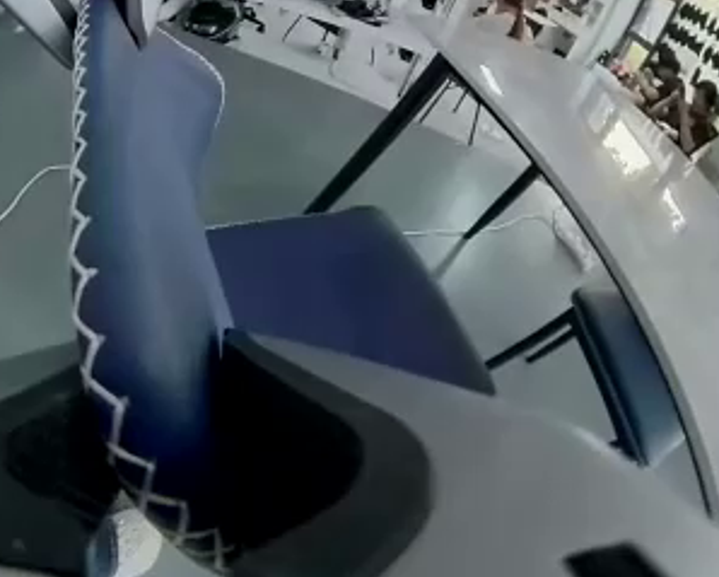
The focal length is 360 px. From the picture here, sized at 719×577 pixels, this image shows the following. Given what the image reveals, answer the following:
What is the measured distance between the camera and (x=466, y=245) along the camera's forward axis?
152.2cm

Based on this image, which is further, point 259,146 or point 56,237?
point 259,146

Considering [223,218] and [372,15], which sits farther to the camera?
[372,15]

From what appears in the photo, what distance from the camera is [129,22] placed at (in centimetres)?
11.0

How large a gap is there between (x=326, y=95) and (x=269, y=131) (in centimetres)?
51.6

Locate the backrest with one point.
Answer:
(148, 218)

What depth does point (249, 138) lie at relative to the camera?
1.334 metres

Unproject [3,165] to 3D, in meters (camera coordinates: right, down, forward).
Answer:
(-1.127, -0.321, 0.751)

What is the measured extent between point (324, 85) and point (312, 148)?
57.7 cm

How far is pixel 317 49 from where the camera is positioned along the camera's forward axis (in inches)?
95.09

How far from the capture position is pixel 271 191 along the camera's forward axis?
4.072 ft

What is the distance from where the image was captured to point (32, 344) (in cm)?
66.4

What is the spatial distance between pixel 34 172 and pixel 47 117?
32.1 cm

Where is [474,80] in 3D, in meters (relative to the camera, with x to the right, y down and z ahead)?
(0.171, -0.256, 0.461)

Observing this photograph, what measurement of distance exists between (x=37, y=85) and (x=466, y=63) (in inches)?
64.09

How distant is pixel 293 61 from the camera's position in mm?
2137

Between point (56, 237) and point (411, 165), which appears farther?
point (411, 165)

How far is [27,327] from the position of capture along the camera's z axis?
0.669m
